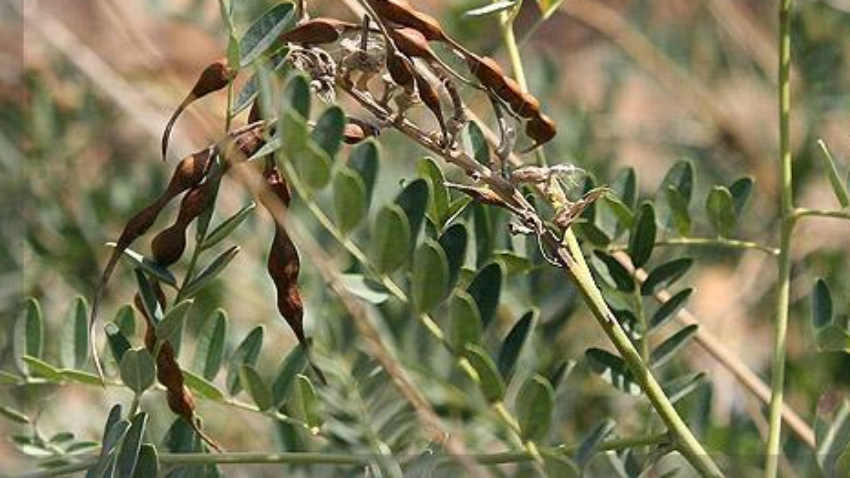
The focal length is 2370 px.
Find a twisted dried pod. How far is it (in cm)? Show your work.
Position in the image: (148, 218)
Edges: (92, 356), (203, 148)
Apparent size = √((203 - 92)² + (356 - 148)²) = 236 px
Actual size ≈ 5.7 cm
Depth = focal length × actual size / apparent size = 2370 × 5.7 / 236 = 57.2 cm
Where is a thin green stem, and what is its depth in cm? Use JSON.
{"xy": [787, 150], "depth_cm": 62.5}
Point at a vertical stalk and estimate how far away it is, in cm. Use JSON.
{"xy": [580, 263], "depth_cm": 58.3}
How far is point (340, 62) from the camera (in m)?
0.570
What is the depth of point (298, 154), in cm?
51.6
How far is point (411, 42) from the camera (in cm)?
57.2
